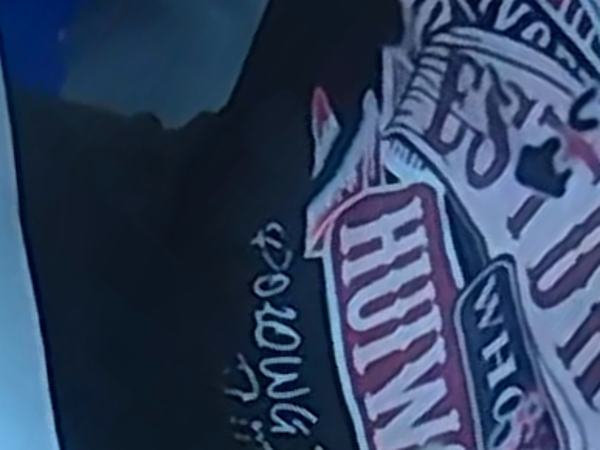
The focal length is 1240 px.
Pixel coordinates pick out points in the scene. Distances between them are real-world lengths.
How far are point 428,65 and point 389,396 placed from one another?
0.082 m

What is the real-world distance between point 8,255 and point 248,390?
0.079m

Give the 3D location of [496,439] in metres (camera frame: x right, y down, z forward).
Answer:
(0.042, 0.047, 0.283)

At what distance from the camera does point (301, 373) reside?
1.122 ft

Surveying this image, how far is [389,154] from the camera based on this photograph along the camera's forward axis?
0.340 m

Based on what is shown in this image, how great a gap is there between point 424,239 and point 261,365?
0.063m

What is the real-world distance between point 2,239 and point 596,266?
6.18 inches

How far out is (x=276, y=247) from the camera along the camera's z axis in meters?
0.365

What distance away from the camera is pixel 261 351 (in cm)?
35.6

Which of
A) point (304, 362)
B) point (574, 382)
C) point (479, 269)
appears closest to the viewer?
point (574, 382)

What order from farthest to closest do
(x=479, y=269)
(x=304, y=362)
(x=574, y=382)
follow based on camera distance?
(x=304, y=362), (x=479, y=269), (x=574, y=382)

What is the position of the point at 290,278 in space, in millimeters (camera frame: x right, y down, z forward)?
(-3, 15, 356)

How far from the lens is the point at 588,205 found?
0.275 meters

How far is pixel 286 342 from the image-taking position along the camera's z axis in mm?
350

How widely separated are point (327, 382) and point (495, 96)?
0.287ft

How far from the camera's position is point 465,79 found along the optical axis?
0.305m

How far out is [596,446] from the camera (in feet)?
0.845

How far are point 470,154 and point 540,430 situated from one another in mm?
72

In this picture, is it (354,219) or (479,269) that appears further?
(354,219)

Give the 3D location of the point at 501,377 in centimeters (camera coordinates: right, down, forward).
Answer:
(4.3, 3.4, 28.7)

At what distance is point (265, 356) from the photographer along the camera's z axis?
354 mm
